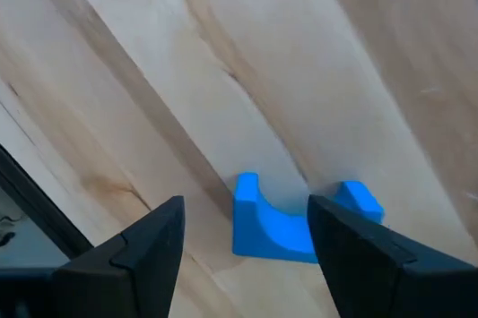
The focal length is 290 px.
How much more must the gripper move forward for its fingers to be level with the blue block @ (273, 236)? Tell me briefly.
To be level with the blue block @ (273, 236), the gripper must still advance 0.5 in.
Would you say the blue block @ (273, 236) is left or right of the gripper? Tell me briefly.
Measured against the claw, the blue block @ (273, 236) lies right.
